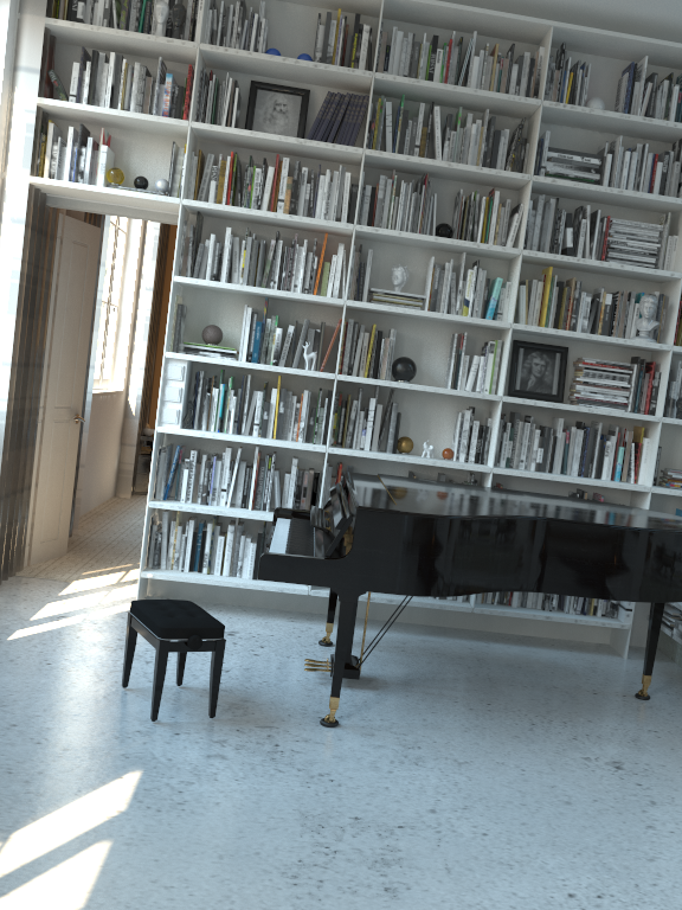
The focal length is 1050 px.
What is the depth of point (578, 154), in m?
5.432
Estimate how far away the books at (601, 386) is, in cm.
555.5
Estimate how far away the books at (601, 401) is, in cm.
557.0
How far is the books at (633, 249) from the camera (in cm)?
551.5
